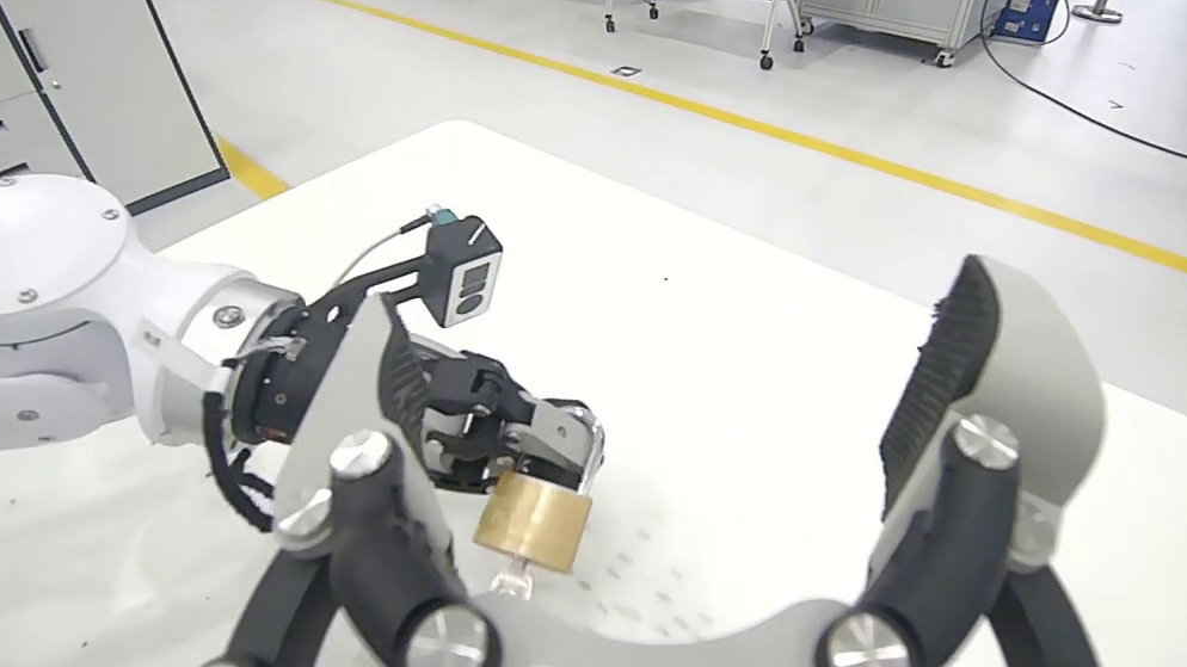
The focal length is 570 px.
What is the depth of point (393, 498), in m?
0.076
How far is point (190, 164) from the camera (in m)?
2.009
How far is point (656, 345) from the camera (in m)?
0.433
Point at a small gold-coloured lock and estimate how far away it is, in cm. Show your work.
Position in the image: (532, 519)
Endpoints: (486, 505), (580, 537)
Size in pixels = √((580 - 486)² + (537 - 505)²) = 99 px
Physical size ≈ 4.3 cm
Distance from the camera = focal length × physical size / size in pixels = 570 × 4.3 / 99 = 24.8 cm
